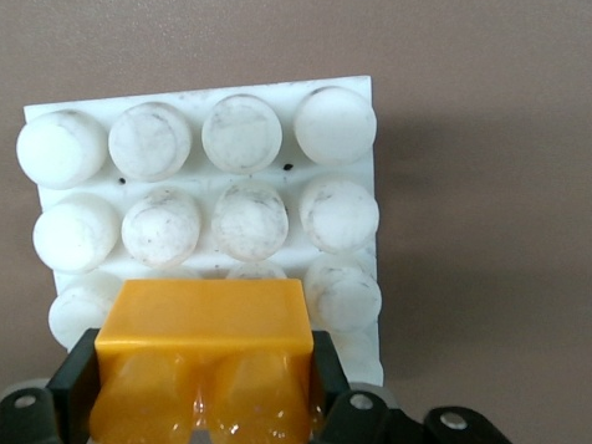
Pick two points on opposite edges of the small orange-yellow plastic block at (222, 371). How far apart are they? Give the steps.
True size: about 5.9 cm
Edge pixels: (101, 371), (309, 371)
Size in the image = 309 - 101 = 208 px
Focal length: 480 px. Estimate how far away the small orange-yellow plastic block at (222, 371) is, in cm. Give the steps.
Depth = focal length * true size / size in the image = 480 * 5.9 / 208 = 13.6 cm
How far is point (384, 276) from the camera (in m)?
0.198
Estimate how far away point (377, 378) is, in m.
0.179
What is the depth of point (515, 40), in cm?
17.6
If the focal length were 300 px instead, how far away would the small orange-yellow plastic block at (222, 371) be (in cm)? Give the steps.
Depth = focal length * true size / size in the image = 300 * 5.9 / 208 = 8.5 cm
